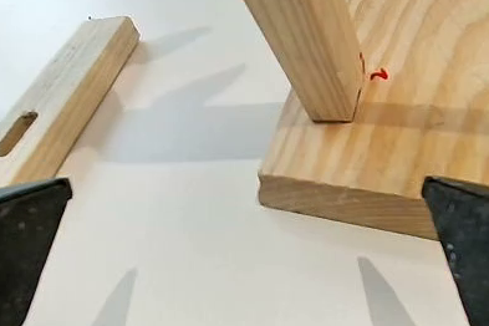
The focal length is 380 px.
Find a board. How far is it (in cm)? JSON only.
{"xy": [34, 138], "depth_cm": 18.7}
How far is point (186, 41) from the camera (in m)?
0.260
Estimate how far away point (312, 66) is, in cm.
13.1
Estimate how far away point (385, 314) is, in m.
0.129
